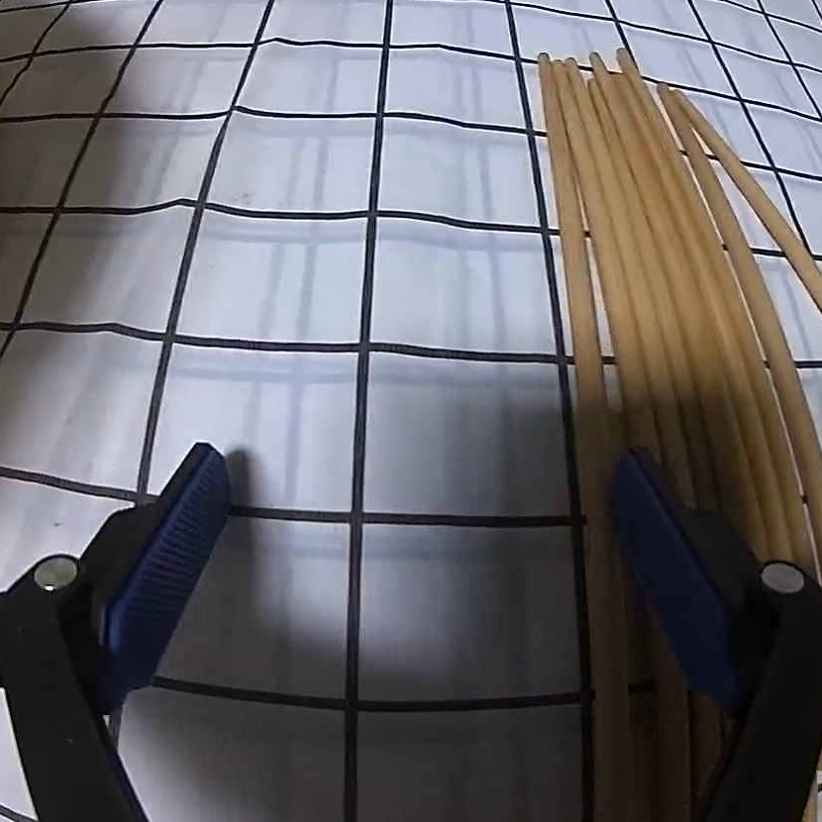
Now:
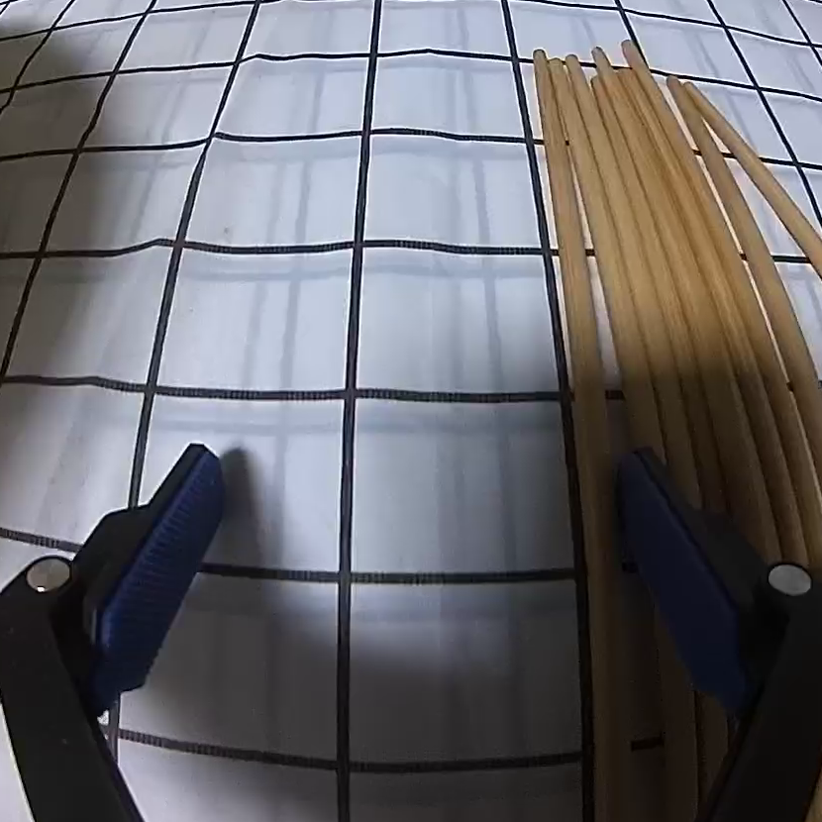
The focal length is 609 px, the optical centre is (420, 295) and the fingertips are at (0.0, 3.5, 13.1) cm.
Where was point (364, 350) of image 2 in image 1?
[378, 308]
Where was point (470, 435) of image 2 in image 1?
[473, 388]
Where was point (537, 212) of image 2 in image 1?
[537, 195]
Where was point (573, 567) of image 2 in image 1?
[570, 515]
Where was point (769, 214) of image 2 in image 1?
[748, 212]
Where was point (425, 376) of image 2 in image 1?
[434, 335]
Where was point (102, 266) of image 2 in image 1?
[122, 223]
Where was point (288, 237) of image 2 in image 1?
[305, 204]
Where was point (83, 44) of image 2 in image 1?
[103, 17]
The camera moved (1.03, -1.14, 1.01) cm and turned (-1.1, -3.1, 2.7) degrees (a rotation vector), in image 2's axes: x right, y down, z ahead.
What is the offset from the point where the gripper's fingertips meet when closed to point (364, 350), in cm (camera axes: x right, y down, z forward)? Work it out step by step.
In image 1: (378, 308)
Lens distortion: small
Corrected for the turn = (378, 308) rotated by (1.1, 3.1, -2.7) degrees = (411, 297)
Parallax in y = 297 - 350 = -53 px
Pixels from centre = 297 - 295 = 2 px
Depth = (focal length * move down - pixels from centre * move ahead) / parallax = (609 * (-1.14) - 2 * 1.01) / (-53) = (-694.26 - 2.02) / (-53) = -696.28 / (-53) = 13.1 cm
Right of the camera = (x - centre x) * depth / focal length = (364 - 420) * 13.1 / 609 = -1.2 cm
Down from the camera = (y - centre y) * depth / focal length = (350 - 295) * 13.1 / 609 = 1.2 cm
Offset = (right, down, depth) - fingertips = (-1.2, 1.2, 13.1) - (0.0, 3.5, 13.1) = (-1.2, -2.3, 0.0) cm
Would closing now pinch that exact spot? no
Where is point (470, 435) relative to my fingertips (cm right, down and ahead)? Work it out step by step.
In image 1: (473, 388)
Lens distortion: small
Corrected for the turn = (473, 388) rotated by (1.1, 3.1, -2.7) degrees = (510, 373)
Parallax in y = 373 - 435 = -62 px
Pixels from centre = 373 - 295 = 78 px
Depth = (focal length * move down - pixels from centre * move ahead) / parallax = (609 * (-1.14) - 78 * 1.01) / (-62) = (-694.26 - 78.78) / (-62) = -773.04 / (-62) = 12.5 cm
Right of the camera = (x - centre x) * depth / focal length = (470 - 420) * 12.5 / 609 = 1.0 cm
Down from the camera = (y - centre y) * depth / focal length = (435 - 295) * 12.5 / 609 = 2.9 cm
Offset = (right, down, depth) - fingertips = (1.0, 2.9, 12.5) - (0.0, 3.5, 13.1) = (1.0, -0.6, -0.6) cm
Would closing now pinch that exact spot? yes
